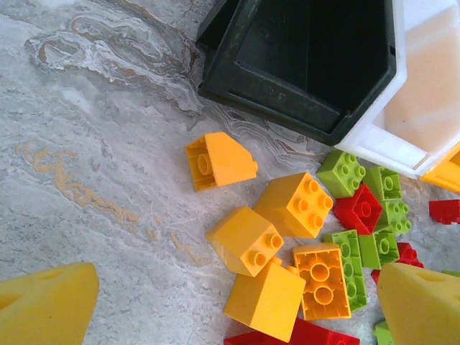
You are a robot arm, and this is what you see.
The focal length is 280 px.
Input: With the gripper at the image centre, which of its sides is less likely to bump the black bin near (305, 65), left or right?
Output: left
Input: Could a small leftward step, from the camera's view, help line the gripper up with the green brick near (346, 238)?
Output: no
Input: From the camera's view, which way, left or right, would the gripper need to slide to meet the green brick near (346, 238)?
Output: right
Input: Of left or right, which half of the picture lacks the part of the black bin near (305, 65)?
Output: left
